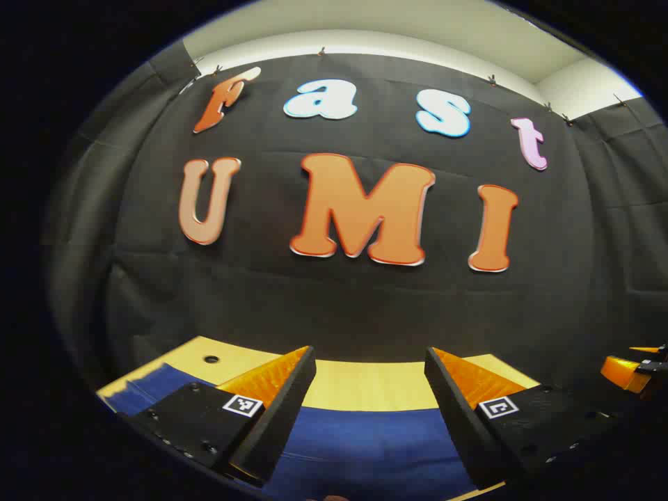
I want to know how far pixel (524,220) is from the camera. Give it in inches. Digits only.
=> 21.0
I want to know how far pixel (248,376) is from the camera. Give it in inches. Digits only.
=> 3.8
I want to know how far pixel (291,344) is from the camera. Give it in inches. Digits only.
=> 26.7
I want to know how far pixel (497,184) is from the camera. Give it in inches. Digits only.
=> 21.2
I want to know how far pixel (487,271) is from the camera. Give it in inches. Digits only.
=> 22.4
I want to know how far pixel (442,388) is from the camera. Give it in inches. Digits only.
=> 3.4
